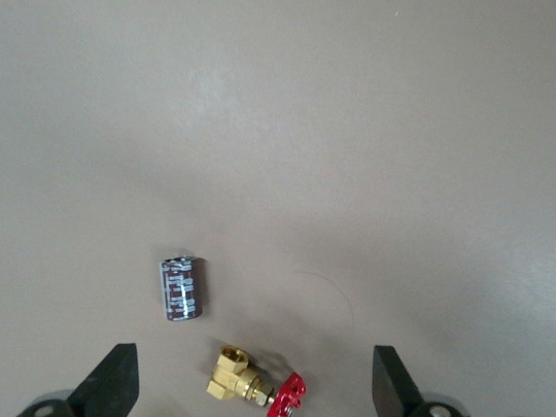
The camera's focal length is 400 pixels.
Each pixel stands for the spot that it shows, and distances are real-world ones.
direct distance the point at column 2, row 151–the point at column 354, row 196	0.30 m
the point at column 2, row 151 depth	0.35 m
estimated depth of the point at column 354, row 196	0.31 m
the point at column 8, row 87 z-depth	0.34 m
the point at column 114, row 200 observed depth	0.34 m
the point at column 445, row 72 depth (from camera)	0.30 m
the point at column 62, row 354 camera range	0.35 m
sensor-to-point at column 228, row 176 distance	0.32 m
